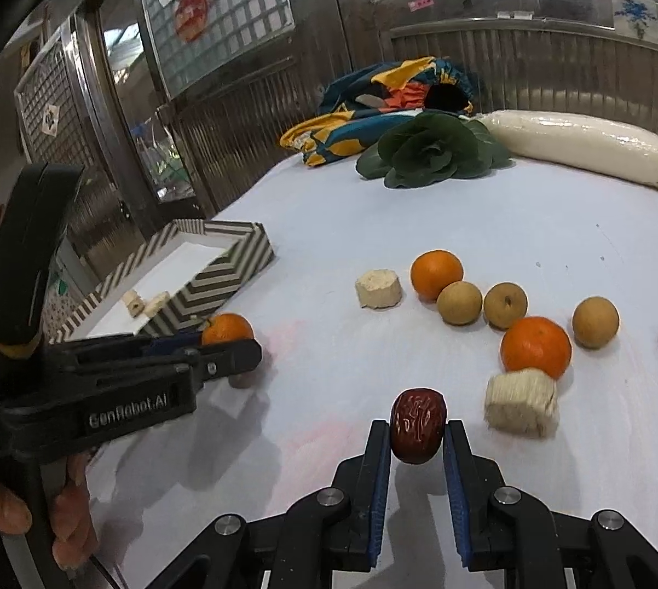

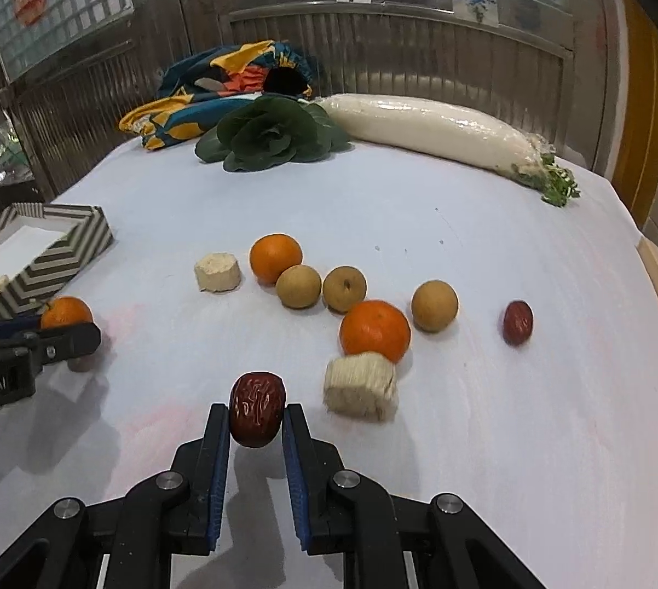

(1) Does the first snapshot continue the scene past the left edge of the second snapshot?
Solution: Yes
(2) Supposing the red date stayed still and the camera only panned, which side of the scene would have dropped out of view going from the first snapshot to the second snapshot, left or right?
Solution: Left
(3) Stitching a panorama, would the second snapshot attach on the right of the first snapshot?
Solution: Yes
